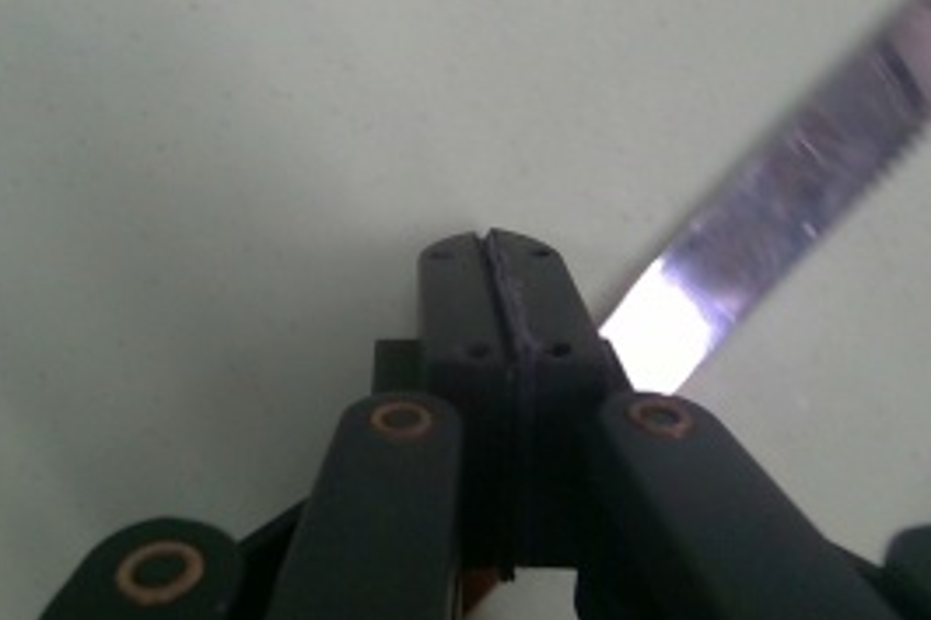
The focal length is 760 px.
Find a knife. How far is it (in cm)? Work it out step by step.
Location: (827, 148)
Edges: (804, 94), (884, 173)
Span in the image = sqrt((884 - 804)**2 + (173 - 94)**2) = 112 px
True span ~ 1.6 cm
Depth = focal length * true span / span in the image = 760 * 1.6 / 112 = 10.9 cm
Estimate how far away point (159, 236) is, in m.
0.115
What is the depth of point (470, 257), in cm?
10.0
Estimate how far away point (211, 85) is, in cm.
11.5
